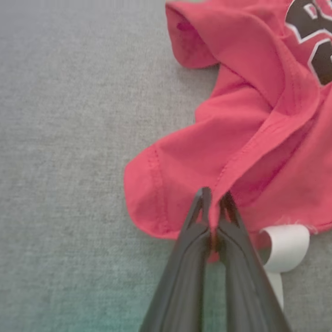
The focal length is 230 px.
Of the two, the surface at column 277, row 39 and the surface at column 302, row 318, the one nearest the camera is the surface at column 302, row 318.
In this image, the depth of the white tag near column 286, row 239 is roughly 8.9 centimetres.
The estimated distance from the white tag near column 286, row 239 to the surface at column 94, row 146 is 11.1 centimetres.
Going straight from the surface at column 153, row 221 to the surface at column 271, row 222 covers 6.0 centimetres.
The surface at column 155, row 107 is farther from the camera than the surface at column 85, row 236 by 4.7 centimetres.
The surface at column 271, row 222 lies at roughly 10.8 centimetres from the camera.
